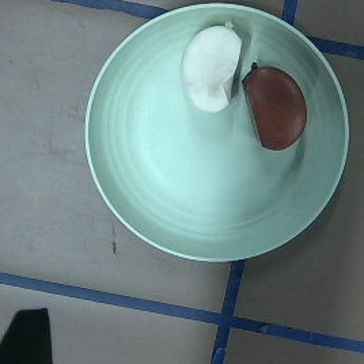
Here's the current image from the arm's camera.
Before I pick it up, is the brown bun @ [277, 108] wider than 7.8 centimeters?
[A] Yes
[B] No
B
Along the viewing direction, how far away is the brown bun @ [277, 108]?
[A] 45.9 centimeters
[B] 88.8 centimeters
A
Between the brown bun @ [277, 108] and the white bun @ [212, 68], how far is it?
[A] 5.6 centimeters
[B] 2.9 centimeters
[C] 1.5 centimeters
A
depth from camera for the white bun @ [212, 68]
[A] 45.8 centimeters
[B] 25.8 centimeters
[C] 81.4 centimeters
A
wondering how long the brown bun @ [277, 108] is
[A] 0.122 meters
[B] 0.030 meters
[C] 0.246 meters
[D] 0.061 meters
D
